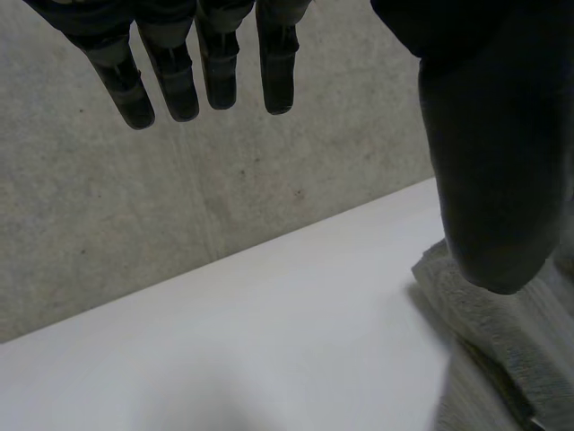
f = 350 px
(1) Assess if the spot at (152, 149) is at a larger distance from the camera than the towel at (502, 368). (Y/N)
Solution: Y.
(2) For my depth test, please say which of the spot at (369, 203) and the spot at (40, 137) is the farther object. Answer in a sentence.
Solution: The spot at (369, 203) is farther.
(3) What depth does the camera see the spot at (236, 221) at? Tell me briefly.
Solution: 70.8 cm.
(4) The spot at (515, 378) — depth? Answer in a sentence.
Solution: It's 26.0 cm away.
(5) Which of these two is further from the camera: the spot at (143, 145), the spot at (204, 312)? Answer in a sentence.
Solution: I'd go with the spot at (143, 145).
(6) Give me the direct distance from the spot at (369, 203) to the towel at (502, 368). Answer in a sentence.
Solution: The distance is about 58.9 cm.
